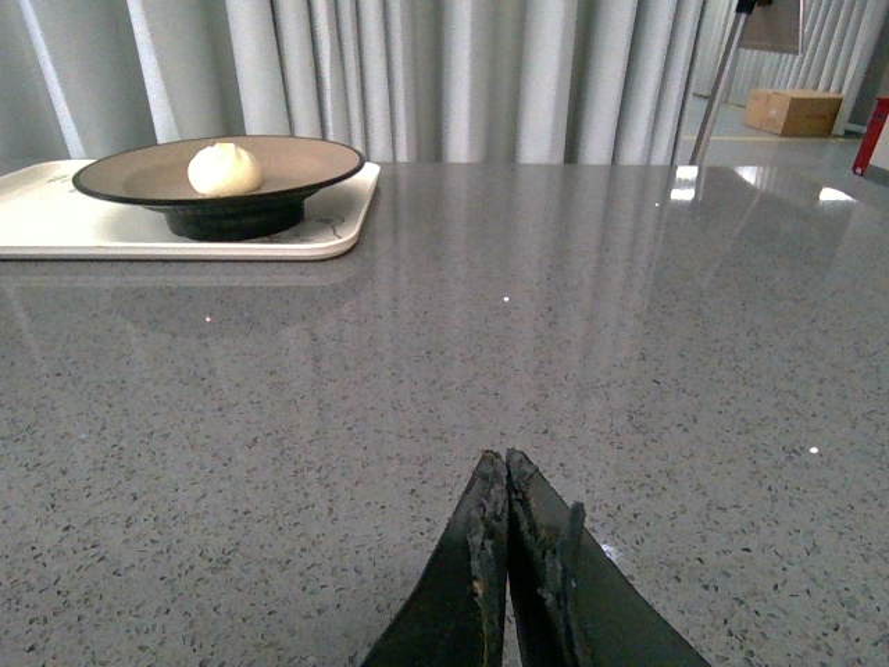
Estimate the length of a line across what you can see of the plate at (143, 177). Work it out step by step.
Actual size: about 17.4 cm
Edge pixels: (77, 188), (321, 188)
Apparent size = 321 - 77 = 244 px
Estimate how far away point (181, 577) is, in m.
0.180
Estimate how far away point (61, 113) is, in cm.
65.2
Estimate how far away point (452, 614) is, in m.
0.062
